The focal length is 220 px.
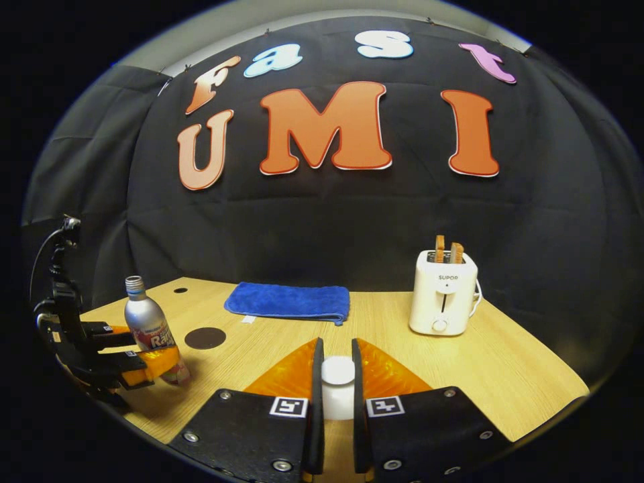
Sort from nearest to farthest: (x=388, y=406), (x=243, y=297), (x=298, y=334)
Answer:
(x=388, y=406) < (x=298, y=334) < (x=243, y=297)

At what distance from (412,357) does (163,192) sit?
1.054 meters

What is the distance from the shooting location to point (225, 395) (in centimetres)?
6.4

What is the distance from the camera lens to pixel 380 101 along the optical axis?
18.07 inches

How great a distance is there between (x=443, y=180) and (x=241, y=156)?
1.968 ft

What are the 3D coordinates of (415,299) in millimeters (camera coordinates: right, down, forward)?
(193, 136, 398)

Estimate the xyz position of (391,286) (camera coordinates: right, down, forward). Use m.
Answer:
(0.207, 0.154, 0.604)

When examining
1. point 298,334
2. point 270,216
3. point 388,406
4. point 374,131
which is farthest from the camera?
point 270,216

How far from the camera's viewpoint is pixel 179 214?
0.714 meters

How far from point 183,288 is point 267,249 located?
396 mm

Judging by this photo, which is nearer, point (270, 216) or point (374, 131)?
point (374, 131)

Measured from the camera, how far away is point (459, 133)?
0.420 m

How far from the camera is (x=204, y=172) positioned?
0.640 m

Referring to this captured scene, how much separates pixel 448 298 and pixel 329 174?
45.0cm

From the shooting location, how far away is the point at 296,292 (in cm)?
61.1

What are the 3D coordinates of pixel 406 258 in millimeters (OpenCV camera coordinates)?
(239, 54, 569)

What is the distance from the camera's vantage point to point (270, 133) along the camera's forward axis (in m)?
0.561

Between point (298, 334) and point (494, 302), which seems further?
point (494, 302)

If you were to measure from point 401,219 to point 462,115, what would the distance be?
0.401 metres

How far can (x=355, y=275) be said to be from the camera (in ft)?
2.034

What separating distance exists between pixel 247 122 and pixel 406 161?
1.681ft

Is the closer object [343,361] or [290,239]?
[343,361]

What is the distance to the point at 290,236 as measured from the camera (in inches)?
24.97
